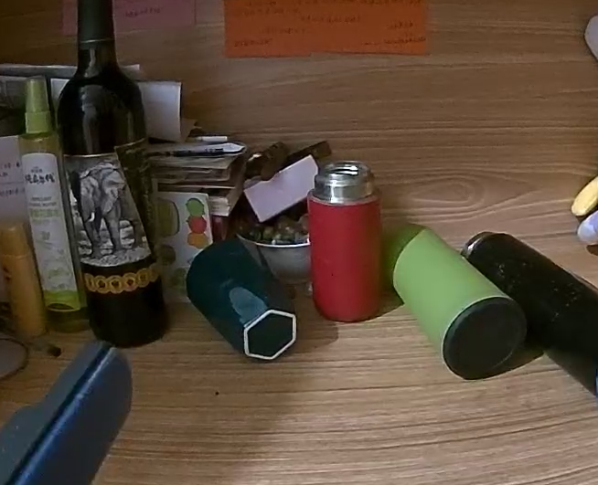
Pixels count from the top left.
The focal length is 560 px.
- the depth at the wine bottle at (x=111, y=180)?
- 39.5 cm.
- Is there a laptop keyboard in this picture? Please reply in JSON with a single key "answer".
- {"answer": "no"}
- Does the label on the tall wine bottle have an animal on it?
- Yes, the label shows an elephant.
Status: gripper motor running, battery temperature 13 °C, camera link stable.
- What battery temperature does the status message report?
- The status message reports a battery temperature of 13 °C.
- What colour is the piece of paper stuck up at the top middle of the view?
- The paper at the top middle is orange.
